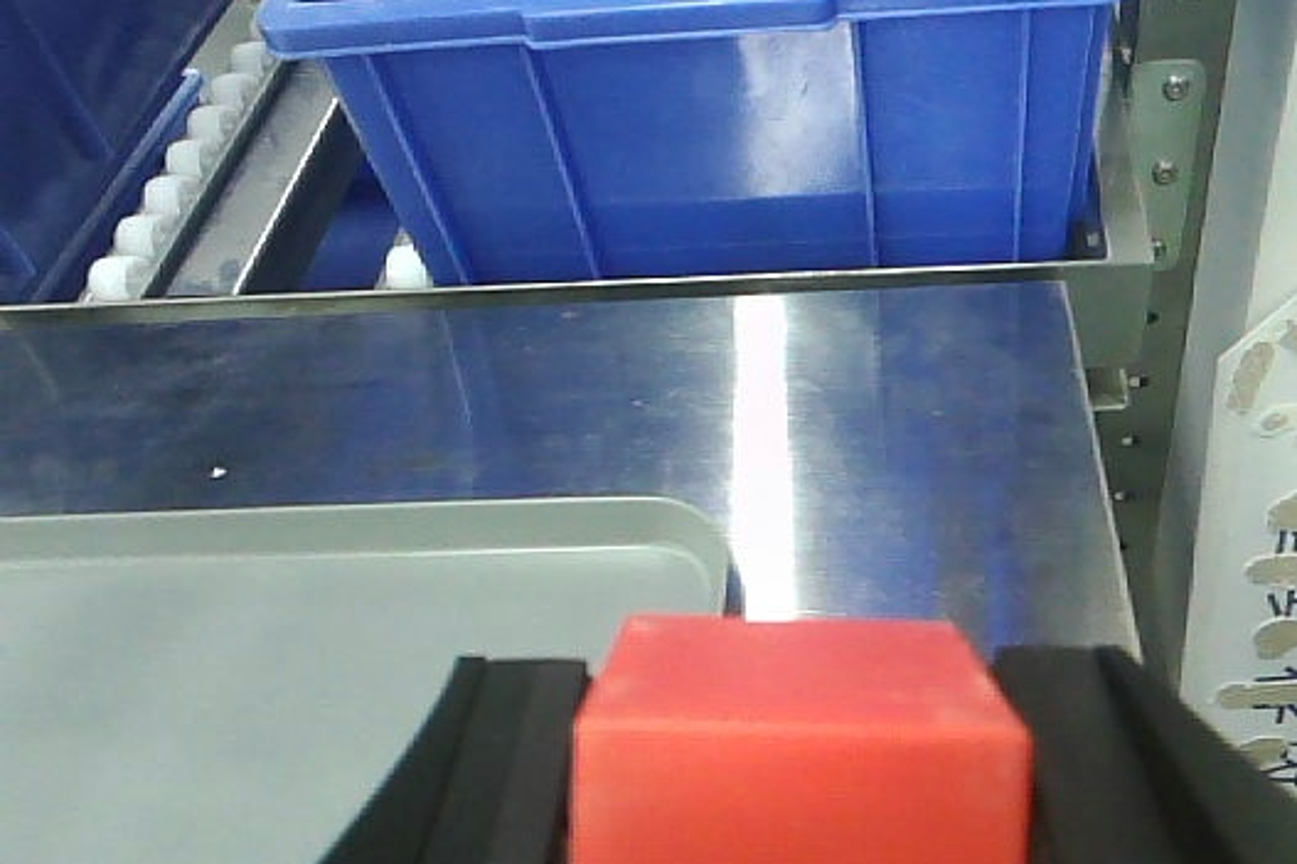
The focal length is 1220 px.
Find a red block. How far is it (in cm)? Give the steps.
Position in the image: (793, 818)
Opposite edges: (569, 827), (1029, 827)
Size in the image = 1029 - 569 = 460 px
Real size ≈ 3.4 cm
Distance = focal length · real size / size in the image = 1220 · 3.4 / 460 = 9.0 cm
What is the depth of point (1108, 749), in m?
0.10
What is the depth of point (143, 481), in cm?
49.7
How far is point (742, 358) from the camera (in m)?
0.51
